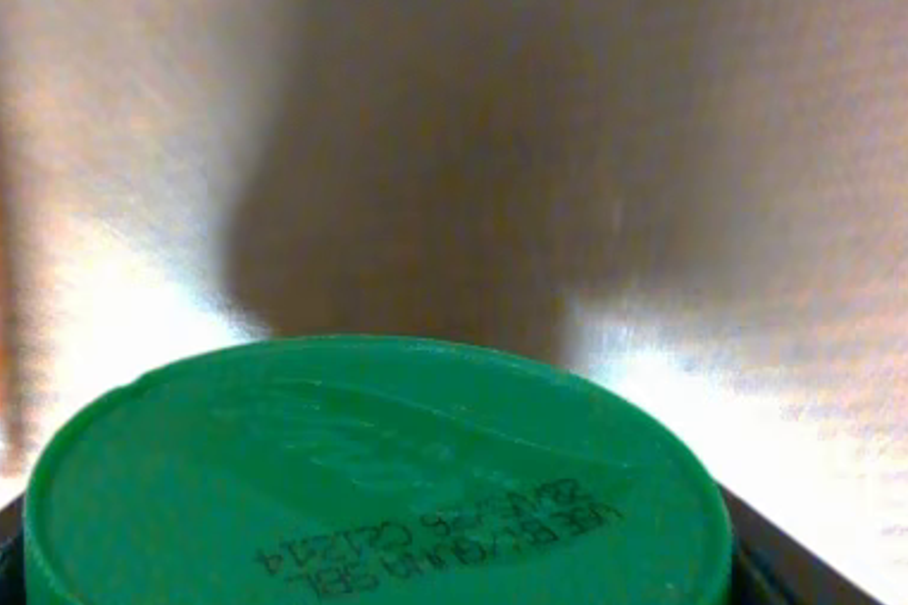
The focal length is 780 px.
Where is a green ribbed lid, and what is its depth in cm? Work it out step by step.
Pixel: (341, 510)
Edge pixels: (27, 513), (723, 513)
Span in pixels = 723 - 27 = 696 px
True span ≈ 6.4 cm
Distance = focal length * true span / span in pixels = 780 * 6.4 / 696 = 7.2 cm
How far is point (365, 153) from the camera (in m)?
0.125
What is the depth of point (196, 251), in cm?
13.3
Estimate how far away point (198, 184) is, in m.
0.131
